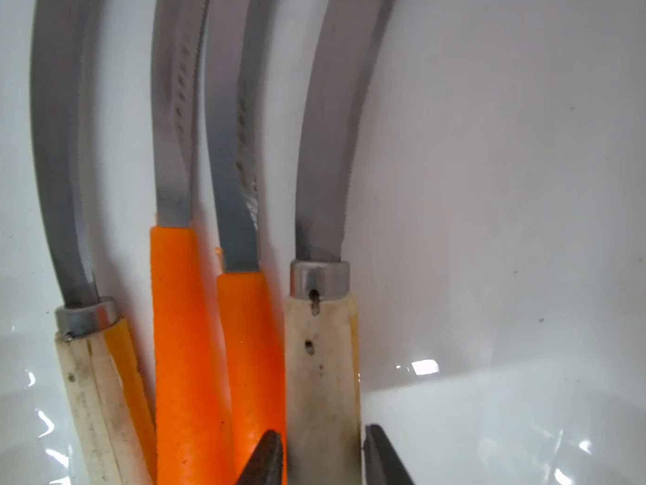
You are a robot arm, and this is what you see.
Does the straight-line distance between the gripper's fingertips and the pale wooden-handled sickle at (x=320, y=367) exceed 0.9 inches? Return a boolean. True
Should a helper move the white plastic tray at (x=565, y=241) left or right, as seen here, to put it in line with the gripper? left
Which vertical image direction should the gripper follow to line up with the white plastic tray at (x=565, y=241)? up
